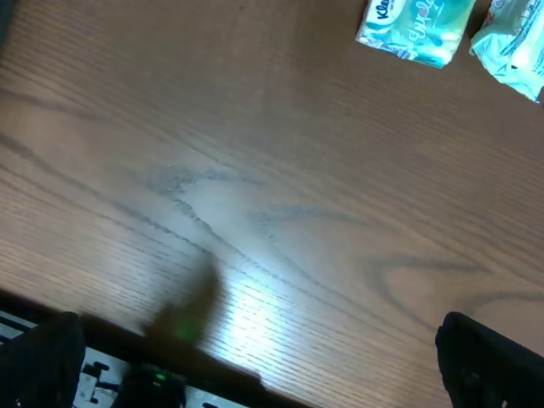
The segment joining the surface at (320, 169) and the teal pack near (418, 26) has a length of five inches.
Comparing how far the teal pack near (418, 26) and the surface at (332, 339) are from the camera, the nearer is the teal pack near (418, 26).
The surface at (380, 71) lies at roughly twelve inches from the camera.
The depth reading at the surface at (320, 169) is thirteen inches.
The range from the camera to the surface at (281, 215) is thirteen inches.
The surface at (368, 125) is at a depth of thirteen inches.
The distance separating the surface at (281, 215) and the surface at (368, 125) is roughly four inches.
